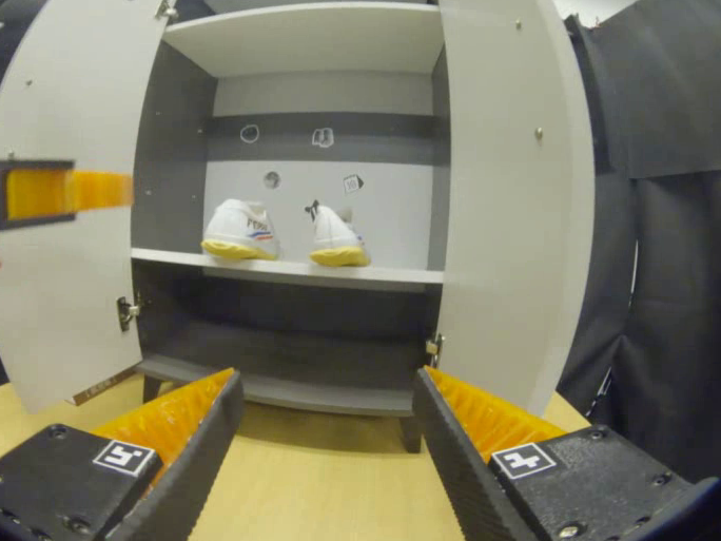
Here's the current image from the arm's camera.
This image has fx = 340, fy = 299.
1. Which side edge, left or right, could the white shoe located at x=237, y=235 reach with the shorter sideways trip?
left
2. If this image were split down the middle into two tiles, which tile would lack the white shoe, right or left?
right
